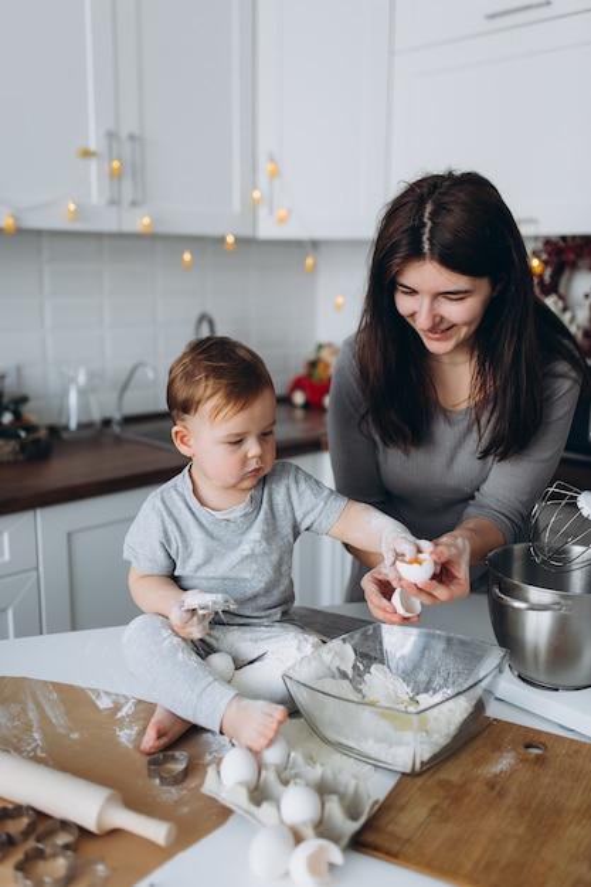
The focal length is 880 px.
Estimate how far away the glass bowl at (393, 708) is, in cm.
93.4
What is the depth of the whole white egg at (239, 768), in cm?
78.3
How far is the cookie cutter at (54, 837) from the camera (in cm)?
74.6
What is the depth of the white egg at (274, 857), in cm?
70.1
